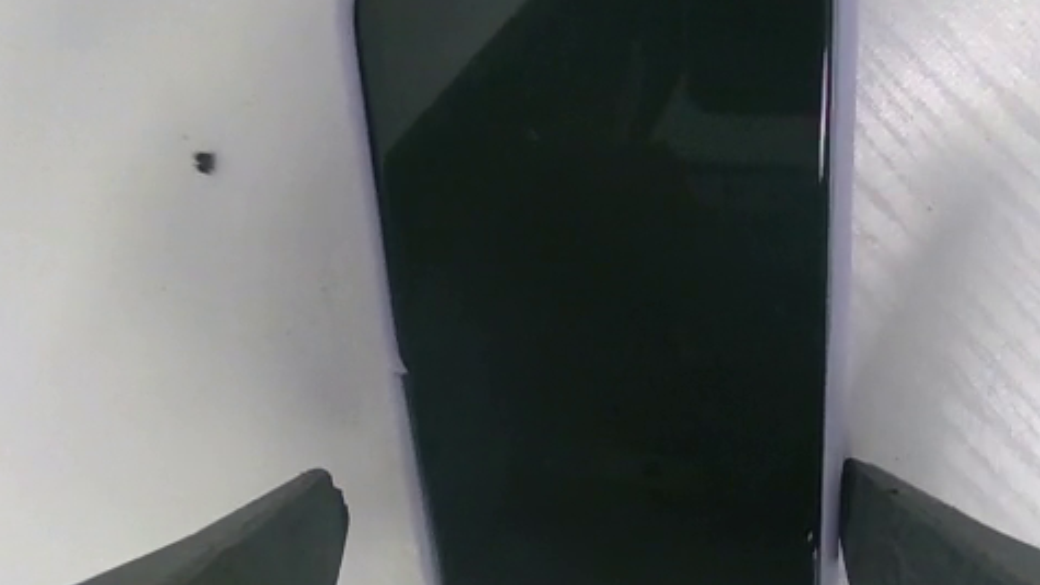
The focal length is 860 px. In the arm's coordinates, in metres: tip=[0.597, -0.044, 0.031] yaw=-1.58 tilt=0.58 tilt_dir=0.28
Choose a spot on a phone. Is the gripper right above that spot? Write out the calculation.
Phone: at (601, 99)
Going straight down, the gripper lands at: (588, 480)
Error right in the image: about 0.003 m
Error up in the image: about 0.063 m
Image right, in the arm's axes = (cos(yaw), sin(yaw)) = (cos(-1.58), sin(-1.58)) = (-0.009, -1.000)
Image up, in the arm's axes = (-sin(yaw), cos(yaw)) = (1.000, -0.009)
Move = error right * image right + error up * image up = 0.003 * (-0.009, -1.000) + 0.063 * (1.000, -0.009) = (0.063, -0.004) m
New position = tip + move = (0.597, -0.044) + (0.063, -0.004) = (0.660, -0.048) m
Length of the move = sqrt(0.063^2 + (-0.004)^2) = 0.063 m
Lined up (within 0.02 m)? 0.063 >= 0.02, so no
